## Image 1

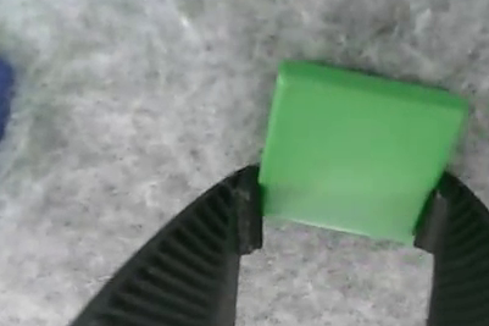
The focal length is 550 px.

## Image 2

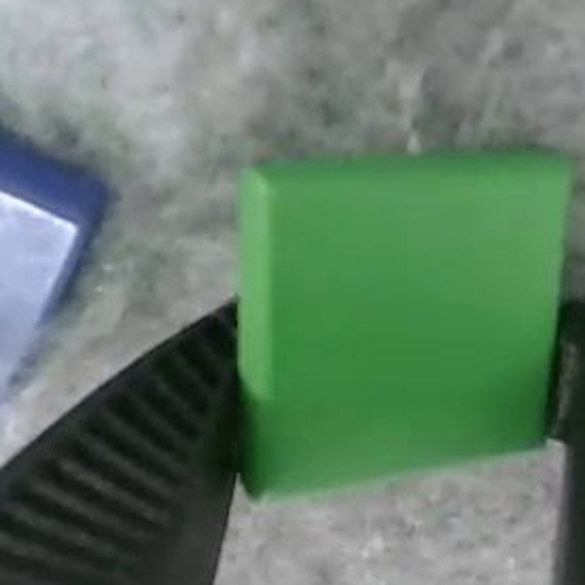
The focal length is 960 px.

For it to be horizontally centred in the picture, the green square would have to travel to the left.
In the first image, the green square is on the right.
